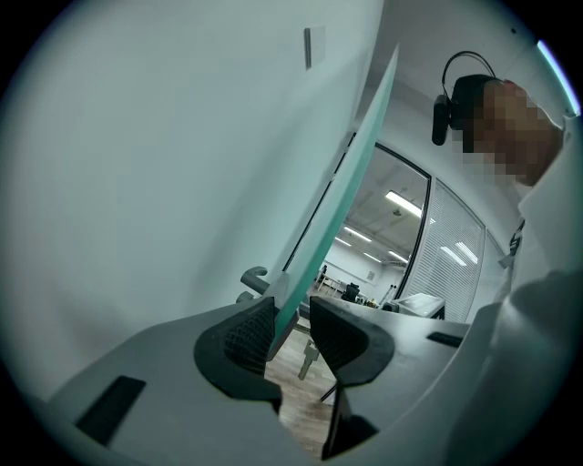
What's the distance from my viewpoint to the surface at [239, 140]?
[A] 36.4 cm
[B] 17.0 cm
B
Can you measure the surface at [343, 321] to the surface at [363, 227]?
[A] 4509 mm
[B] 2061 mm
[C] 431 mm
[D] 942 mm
A
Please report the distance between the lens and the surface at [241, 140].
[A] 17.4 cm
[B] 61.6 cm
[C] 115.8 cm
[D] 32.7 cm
A
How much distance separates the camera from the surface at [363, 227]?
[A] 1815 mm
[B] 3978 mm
B
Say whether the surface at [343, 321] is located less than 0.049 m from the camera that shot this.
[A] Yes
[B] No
B
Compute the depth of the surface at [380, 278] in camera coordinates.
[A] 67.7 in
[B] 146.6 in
B
